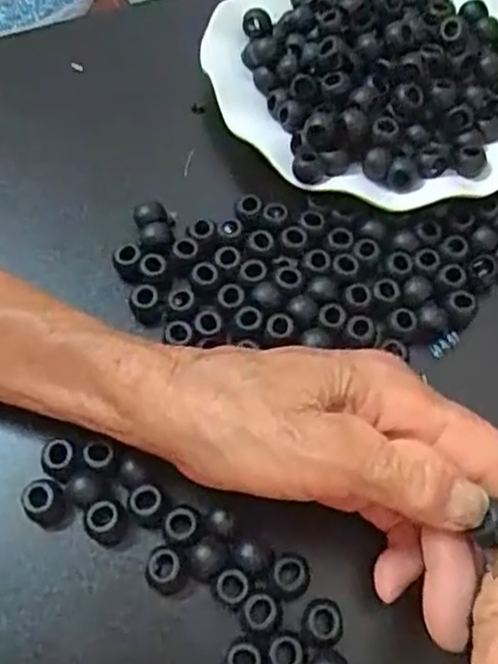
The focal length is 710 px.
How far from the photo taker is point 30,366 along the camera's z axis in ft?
0.856

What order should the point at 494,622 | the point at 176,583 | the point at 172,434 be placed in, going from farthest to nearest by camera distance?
1. the point at 176,583
2. the point at 172,434
3. the point at 494,622

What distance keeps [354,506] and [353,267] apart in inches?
4.25

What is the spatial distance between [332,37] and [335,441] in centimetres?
20.9

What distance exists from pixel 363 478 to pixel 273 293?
116 mm

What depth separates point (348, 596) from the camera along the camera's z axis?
0.287m

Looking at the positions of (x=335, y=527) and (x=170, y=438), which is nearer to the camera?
(x=170, y=438)

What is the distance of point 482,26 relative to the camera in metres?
0.346

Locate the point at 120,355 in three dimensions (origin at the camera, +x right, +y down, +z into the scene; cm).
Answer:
(-4.4, 0.8, 24.5)

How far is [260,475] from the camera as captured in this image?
0.728 feet

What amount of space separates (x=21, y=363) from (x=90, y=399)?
0.101 feet

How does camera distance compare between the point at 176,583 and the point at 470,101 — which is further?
the point at 470,101

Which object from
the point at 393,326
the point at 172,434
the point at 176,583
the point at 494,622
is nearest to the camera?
the point at 494,622

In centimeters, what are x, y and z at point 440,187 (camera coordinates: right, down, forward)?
(9.0, -6.7, 32.4)

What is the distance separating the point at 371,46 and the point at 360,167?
2.39 inches

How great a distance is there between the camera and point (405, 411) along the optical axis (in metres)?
0.231

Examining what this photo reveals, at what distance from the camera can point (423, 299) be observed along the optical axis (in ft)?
1.023

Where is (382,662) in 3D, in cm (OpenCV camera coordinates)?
(5.2, 12.7, 28.2)

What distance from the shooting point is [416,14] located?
1.110ft

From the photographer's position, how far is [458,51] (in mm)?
335

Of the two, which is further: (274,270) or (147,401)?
(274,270)

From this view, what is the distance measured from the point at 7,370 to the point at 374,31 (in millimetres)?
227

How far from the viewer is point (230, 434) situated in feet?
0.730
